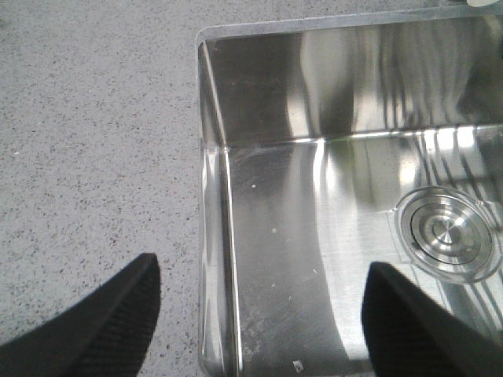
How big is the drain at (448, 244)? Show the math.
Physical size ≈ 12.6 cm
Opposite edges: (432, 187), (458, 281)
Size in the image = √((458 − 432)² + (281 − 187)²) = 98 px
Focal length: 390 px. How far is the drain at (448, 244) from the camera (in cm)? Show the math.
Distance from the camera = focal length × physical size / size in the image = 390 × 12.6 / 98 = 50.1 cm
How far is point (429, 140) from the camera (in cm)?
56.8
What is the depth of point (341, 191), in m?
0.526
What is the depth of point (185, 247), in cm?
28.0
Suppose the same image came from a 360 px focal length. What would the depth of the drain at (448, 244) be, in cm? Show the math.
Distance from the camera = focal length × physical size / size in the image = 360 × 12.6 / 98 = 46.3 cm
